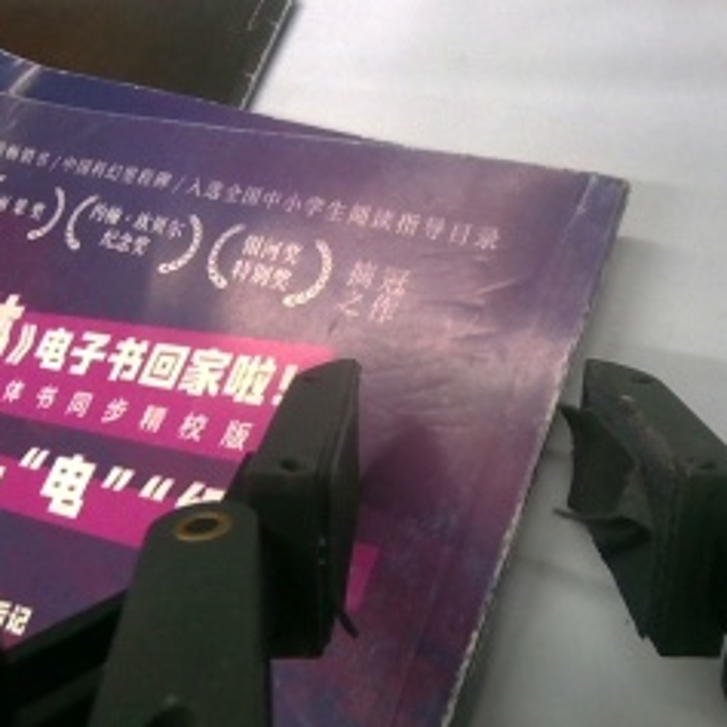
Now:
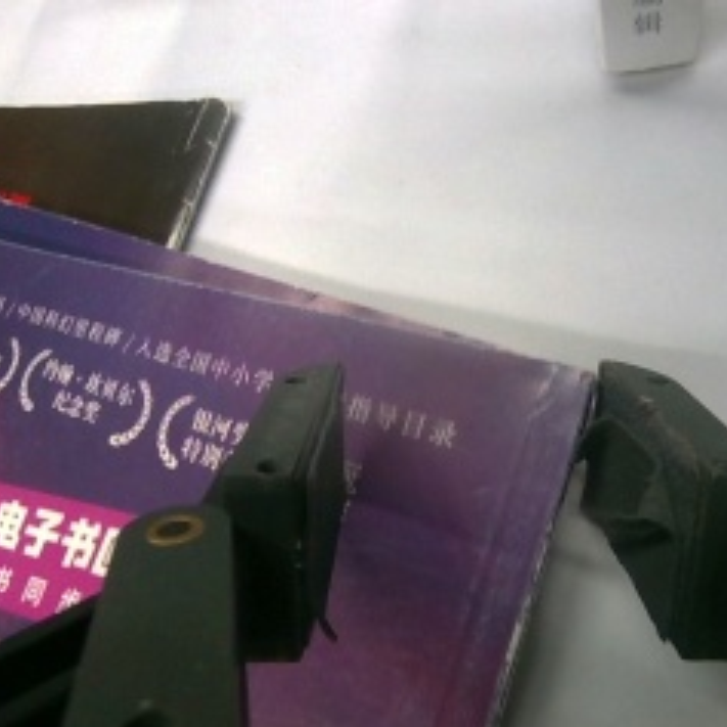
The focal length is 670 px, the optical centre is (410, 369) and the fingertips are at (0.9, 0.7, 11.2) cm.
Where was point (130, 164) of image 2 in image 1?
[190, 42]
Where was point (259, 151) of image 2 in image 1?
[320, 34]
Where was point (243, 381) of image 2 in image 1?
[295, 208]
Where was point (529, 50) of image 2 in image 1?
out of view
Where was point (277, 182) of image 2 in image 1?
[338, 60]
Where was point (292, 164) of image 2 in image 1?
[354, 44]
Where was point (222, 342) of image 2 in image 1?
[274, 176]
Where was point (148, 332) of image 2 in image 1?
[199, 174]
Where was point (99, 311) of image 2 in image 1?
[149, 159]
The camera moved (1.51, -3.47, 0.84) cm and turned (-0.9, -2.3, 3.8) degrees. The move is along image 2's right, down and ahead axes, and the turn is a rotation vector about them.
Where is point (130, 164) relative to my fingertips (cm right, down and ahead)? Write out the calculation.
In image 1: (190, 42)
Lens distortion: small
Corrected for the turn = (190, 42) rotated by (0.9, 2.3, -3.8) degrees = (197, 48)
Parallax in y = 48 - 164 = -116 px
Pixels from centre = 48 - 369 = -321 px
Depth = (focal length * move down - pixels from centre * move ahead) / parallax = (670 * (-3.47) - (-321) * 0.84) / (-116) = (-2324.9 - (-269.64)) / (-116) = -2055.26 / (-116) = 17.7 cm
Right of the camera = (x - centre x) * depth / focal length = (130 - 410) * 17.7 / 670 = -7.4 cm
Down from the camera = (y - centre y) * depth / focal length = (164 - 369) * 17.7 / 670 = -5.4 cm
Offset = (right, down, depth) - fingertips = (-7.4, -5.4, 17.7) - (0.9, 0.7, 11.2) = (-8.3, -6.1, 6.5) cm
Is that point where the fingertips would close? no
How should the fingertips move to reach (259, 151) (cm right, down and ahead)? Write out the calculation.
In image 1: (320, 34)
Lens distortion: small
Corrected for the turn = (320, 34) rotated by (0.9, 2.3, -3.8) degrees = (324, 28)
Parallax in y = 28 - 151 = -123 px
Pixels from centre = 28 - 369 = -341 px
Depth = (focal length * move down - pixels from centre * move ahead) / parallax = (670 * (-3.47) - (-341) * 0.84) / (-123) = (-2324.9 - (-286.44)) / (-123) = -2038.46 / (-123) = 16.6 cm
Right of the camera = (x - centre x) * depth / focal length = (259 - 410) * 16.6 / 670 = -3.7 cm
Down from the camera = (y - centre y) * depth / focal length = (151 - 369) * 16.6 / 670 = -5.4 cm
Offset = (right, down, depth) - fingertips = (-3.7, -5.4, 16.6) - (0.9, 0.7, 11.2) = (-4.6, -6.1, 5.4) cm
Is that point where the fingertips would close? no
